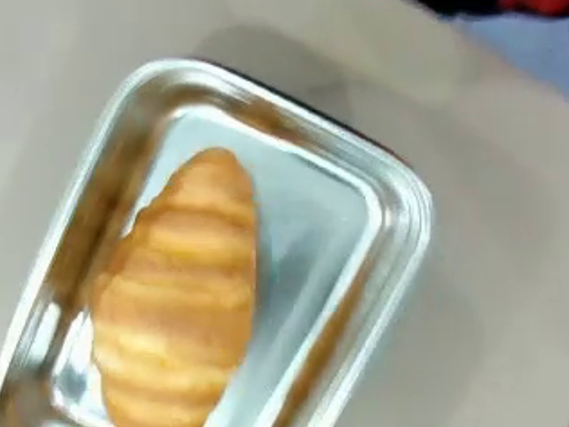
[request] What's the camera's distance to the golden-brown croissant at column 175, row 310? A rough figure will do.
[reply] Around 25 cm.
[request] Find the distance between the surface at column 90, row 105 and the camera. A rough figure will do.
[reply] Around 28 cm.
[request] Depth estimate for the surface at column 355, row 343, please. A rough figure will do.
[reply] Around 25 cm.
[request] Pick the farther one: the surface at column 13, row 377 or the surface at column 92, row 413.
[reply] The surface at column 92, row 413.
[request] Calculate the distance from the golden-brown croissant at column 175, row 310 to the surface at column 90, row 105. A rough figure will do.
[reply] Around 10 cm.
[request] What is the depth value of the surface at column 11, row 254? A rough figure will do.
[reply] Around 29 cm.
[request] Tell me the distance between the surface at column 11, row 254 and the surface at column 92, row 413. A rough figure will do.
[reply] Around 9 cm.
